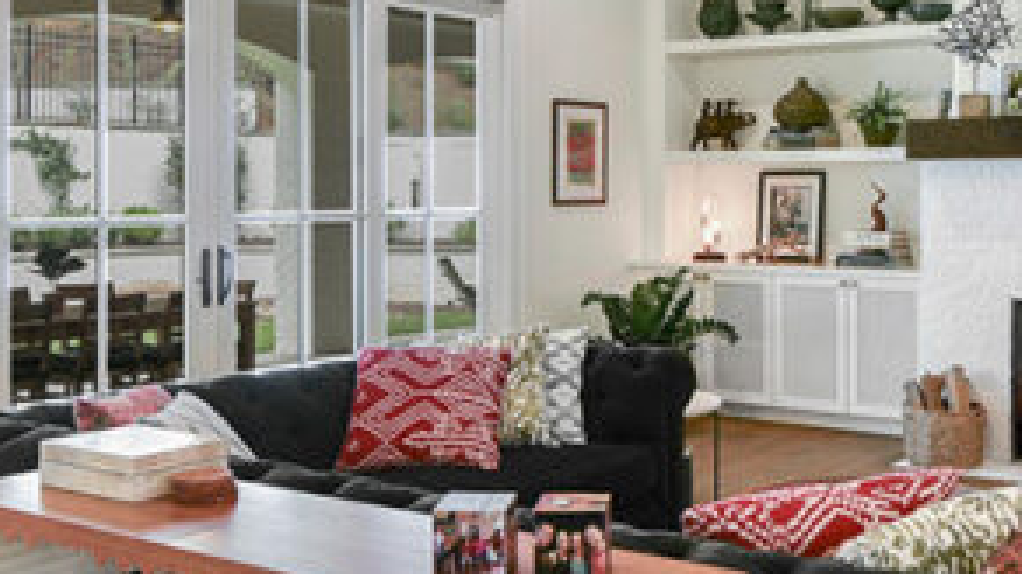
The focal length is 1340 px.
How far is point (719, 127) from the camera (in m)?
7.336
